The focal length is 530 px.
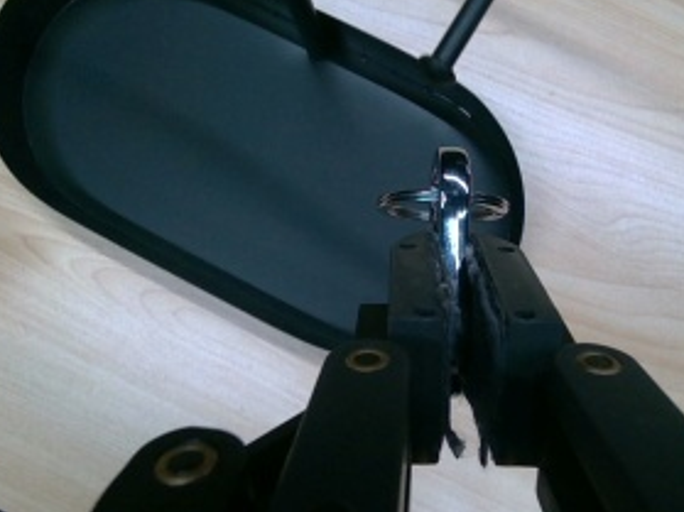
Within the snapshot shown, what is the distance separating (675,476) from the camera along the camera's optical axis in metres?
0.049

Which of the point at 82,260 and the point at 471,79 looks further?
the point at 82,260

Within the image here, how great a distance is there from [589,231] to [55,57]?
0.317m

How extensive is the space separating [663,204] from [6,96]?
1.210 ft

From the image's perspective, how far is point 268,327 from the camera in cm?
30.2

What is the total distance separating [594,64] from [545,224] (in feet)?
0.315

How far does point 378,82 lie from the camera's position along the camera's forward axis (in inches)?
11.77

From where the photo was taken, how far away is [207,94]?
0.313 meters

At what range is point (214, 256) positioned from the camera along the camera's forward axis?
0.308 m

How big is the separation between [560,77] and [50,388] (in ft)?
1.099

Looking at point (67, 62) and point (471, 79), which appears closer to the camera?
point (471, 79)

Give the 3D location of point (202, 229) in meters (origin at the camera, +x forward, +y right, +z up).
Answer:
(0.310, -0.077, 0.015)

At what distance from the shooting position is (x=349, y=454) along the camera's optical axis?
57mm

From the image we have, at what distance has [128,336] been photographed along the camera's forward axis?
0.312 metres

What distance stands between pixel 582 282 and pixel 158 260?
0.771ft

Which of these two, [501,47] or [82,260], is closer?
[501,47]

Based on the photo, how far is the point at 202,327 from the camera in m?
0.307

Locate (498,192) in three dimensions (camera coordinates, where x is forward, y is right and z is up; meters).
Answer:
(0.286, 0.087, 0.035)

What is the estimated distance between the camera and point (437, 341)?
0.252 ft

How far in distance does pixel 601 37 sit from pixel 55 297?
0.342 m

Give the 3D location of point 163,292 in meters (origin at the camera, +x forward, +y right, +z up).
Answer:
(0.311, -0.098, -0.021)
